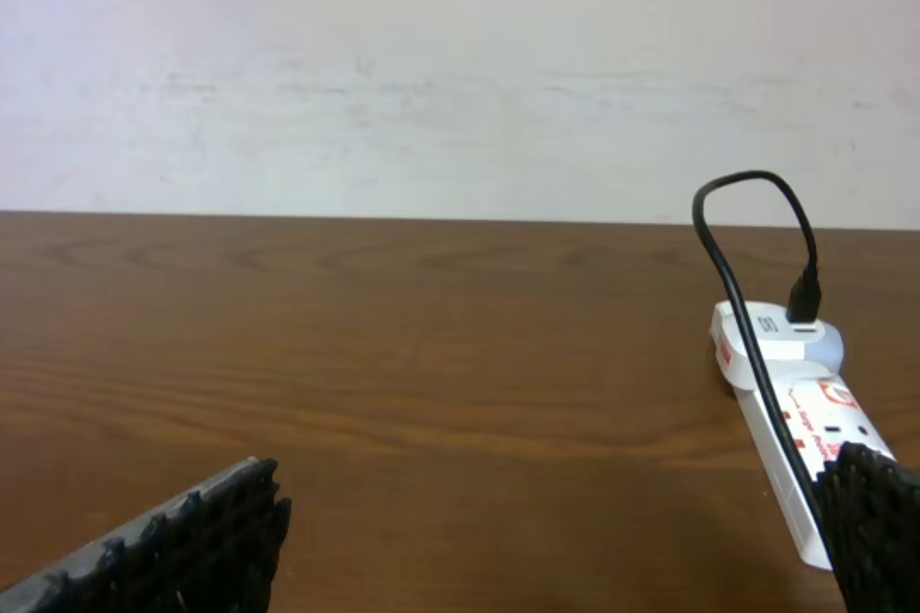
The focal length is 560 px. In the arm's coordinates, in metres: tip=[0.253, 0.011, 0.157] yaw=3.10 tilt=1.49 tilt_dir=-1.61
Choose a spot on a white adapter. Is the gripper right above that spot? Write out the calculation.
White adapter: pixel (827, 423)
Spot straight below the gripper: below the image
Error right in the image ≈ 0.160 m
Error up in the image ≈ 0.171 m
Image right, in the arm's axes = (cos(yaw), sin(yaw)) = (cos(3.10), sin(3.10)) = (-0.999, 0.042)
Image up, in the arm's axes = (-sin(yaw), cos(yaw)) = (-0.042, -0.999)
Move = error right × image right + error up × image up = 0.160 × (-0.999, 0.042) + 0.171 × (-0.042, -0.999) = (-0.167, -0.164) m
Goal = tip + move = (0.253, 0.011) + (-0.167, -0.164) = (0.086, -0.153) m
Length of the move = √((-0.167)² + (-0.164)²) = 0.234 m
Lined up (within 0.02 m)? 0.234 ≥ 0.02, so no
